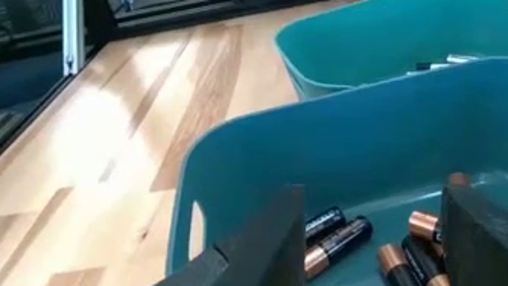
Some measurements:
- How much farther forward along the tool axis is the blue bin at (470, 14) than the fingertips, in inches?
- ~13.7 inches.
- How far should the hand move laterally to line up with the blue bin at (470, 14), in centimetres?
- Right 11.9 centimetres.
